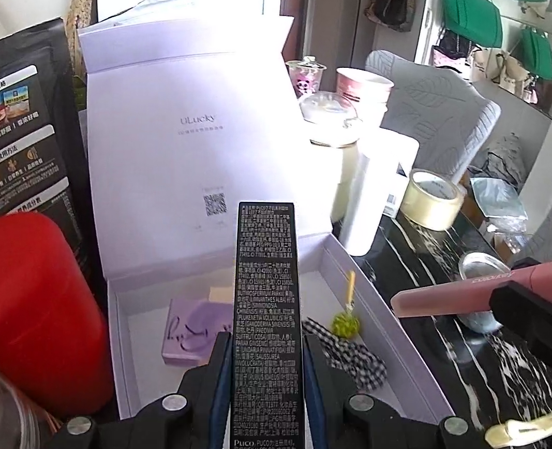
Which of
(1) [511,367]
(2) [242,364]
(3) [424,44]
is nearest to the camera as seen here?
(2) [242,364]

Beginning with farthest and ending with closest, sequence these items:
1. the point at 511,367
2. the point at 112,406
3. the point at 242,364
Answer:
the point at 511,367, the point at 112,406, the point at 242,364

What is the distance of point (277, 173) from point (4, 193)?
24.8cm

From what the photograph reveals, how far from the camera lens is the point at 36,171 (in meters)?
0.198

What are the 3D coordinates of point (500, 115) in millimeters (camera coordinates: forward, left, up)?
(1713, -1552, 802)

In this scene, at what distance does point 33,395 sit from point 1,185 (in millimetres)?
157

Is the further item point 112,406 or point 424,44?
point 424,44

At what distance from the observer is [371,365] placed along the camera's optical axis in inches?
9.21

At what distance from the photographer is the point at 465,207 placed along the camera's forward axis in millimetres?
1625

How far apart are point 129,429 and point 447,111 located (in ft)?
2.355

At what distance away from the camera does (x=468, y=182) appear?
1639 millimetres

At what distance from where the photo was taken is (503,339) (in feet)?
0.956

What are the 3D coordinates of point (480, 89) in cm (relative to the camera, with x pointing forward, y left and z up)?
(174.5, -142.1, 98.1)

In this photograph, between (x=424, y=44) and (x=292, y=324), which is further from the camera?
(x=424, y=44)

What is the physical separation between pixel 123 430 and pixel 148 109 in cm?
28.9

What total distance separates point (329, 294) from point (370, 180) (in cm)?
12.6

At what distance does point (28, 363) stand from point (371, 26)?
117.14 inches

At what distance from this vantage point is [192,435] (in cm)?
6.5

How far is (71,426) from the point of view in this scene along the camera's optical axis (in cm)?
5.6

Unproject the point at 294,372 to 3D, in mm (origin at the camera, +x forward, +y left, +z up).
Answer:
(100, -7, -50)

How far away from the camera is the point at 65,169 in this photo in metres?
0.224

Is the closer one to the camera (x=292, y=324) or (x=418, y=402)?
(x=292, y=324)

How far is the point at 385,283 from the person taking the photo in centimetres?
34.8
